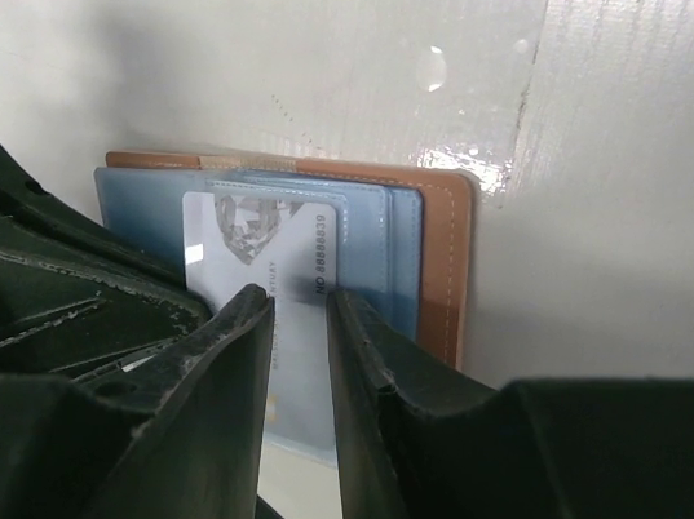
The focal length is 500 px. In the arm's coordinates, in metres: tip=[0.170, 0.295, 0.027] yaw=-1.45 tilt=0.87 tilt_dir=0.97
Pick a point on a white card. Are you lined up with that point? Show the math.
White card: pixel (274, 239)
Where the gripper would land if lowered straight down: (327, 286)
Error right in the image: about -0.020 m
Error up in the image: about 0.011 m
Image right, in the arm's axes = (cos(yaw), sin(yaw)) = (cos(-1.45), sin(-1.45)) = (0.121, -0.993)
Image up, in the arm's axes = (-sin(yaw), cos(yaw)) = (0.993, 0.121)
Move = error right * image right + error up * image up = -0.020 * (0.121, -0.993) + 0.011 * (0.993, 0.121) = (0.009, 0.021) m
Target = tip + move = (0.170, 0.295) + (0.009, 0.021) = (0.179, 0.316) m
Length of the move = sqrt(0.009^2 + 0.021^2) = 0.023 m
Lined up (within 0.02 m)? 0.023 >= 0.02, so no
